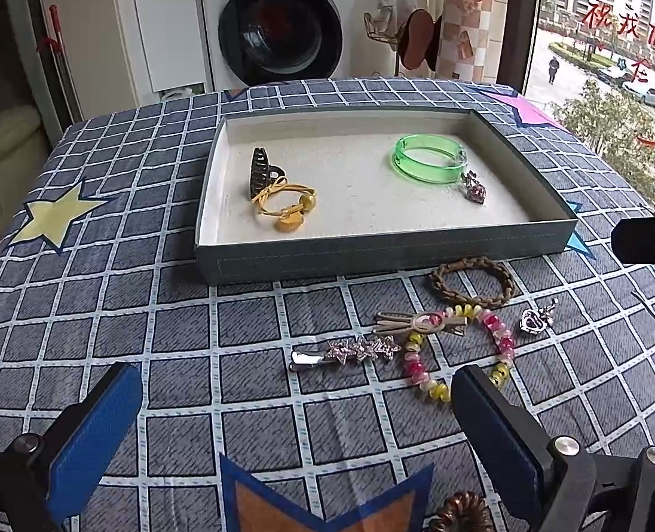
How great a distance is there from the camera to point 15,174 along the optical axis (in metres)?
0.829

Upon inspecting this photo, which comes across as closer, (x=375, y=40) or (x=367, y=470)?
(x=367, y=470)

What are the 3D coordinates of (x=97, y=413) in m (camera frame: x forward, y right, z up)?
(0.075, -0.057, -0.038)

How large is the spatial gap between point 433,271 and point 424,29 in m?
1.229

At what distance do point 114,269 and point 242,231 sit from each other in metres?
0.106

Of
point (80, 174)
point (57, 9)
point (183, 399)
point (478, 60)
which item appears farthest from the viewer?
point (478, 60)

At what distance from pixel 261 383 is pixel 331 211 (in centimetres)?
15.1

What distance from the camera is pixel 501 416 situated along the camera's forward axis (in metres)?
0.076

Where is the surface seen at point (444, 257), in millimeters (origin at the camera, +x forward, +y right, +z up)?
(250, 83, 5)

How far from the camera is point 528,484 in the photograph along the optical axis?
0.187 feet

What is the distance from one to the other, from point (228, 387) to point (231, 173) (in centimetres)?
21.8

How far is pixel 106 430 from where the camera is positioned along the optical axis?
0.078 metres

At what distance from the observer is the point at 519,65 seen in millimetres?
1078

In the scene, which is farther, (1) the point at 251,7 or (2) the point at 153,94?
(2) the point at 153,94

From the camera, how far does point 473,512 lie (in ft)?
0.443

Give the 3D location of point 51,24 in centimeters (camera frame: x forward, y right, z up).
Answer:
(69.8, -82.1, 74.2)

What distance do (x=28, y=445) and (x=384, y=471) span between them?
0.153 metres

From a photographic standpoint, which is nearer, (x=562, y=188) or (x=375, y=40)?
(x=562, y=188)

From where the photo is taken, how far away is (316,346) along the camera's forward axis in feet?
0.694

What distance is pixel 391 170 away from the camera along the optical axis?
1.108ft

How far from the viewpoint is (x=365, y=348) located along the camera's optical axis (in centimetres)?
20.2

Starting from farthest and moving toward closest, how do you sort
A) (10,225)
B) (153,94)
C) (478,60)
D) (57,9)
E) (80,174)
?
(153,94) → (478,60) → (57,9) → (80,174) → (10,225)

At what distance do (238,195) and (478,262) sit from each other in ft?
0.669
